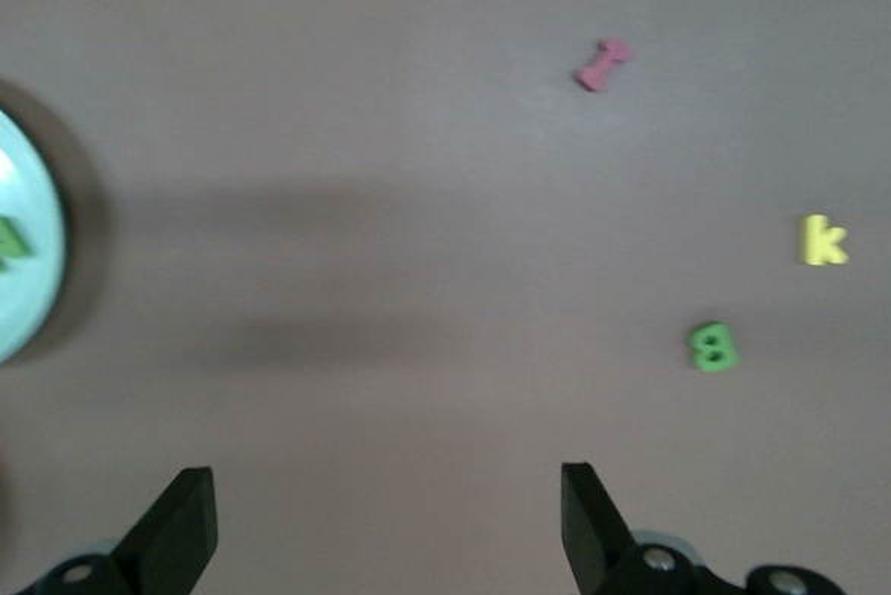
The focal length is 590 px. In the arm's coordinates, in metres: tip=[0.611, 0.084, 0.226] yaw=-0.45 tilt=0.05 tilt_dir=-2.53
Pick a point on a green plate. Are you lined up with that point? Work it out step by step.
Green plate: pixel (2, 221)
Spot straight below the gripper: (416, 293)
Gap right in the picture ~ -0.266 m
Gap up in the picture ~ 0.054 m
Picture right, in the arm's axes = (cos(yaw), sin(yaw)) = (cos(-0.45), sin(-0.45)) = (0.900, -0.435)
Picture up, in the arm's axes = (-sin(yaw), cos(yaw)) = (0.435, 0.900)
Move = gap right * picture right + gap up * picture up = -0.266 * (0.900, -0.435) + 0.054 * (0.435, 0.900) = (-0.216, 0.164) m
New position = tip + move = (0.611, 0.084) + (-0.216, 0.164) = (0.395, 0.248) m
Distance to move = sqrt((-0.216)**2 + 0.164**2) = 0.271 m
Lined up (within 0.02 m)? 0.271 >= 0.02, so no
